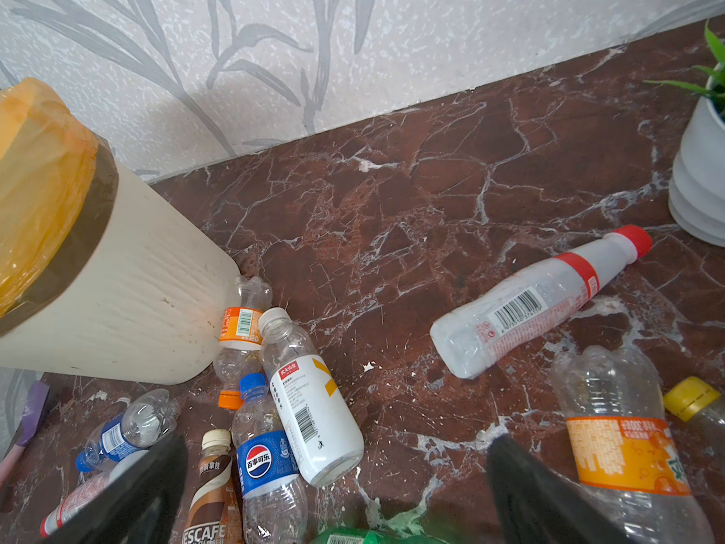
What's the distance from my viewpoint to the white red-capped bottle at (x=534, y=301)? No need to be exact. 28 centimetres.
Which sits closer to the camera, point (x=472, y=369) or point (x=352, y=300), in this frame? Point (x=472, y=369).
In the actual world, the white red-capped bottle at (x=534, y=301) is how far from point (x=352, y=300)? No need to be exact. 20 centimetres.
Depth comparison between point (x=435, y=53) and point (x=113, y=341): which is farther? Point (x=435, y=53).
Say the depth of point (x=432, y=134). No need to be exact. 47 centimetres.
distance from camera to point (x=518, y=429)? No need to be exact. 29 centimetres.
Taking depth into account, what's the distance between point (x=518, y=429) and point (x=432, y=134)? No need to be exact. 37 centimetres.
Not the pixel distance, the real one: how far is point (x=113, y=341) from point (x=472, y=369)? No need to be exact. 36 centimetres.
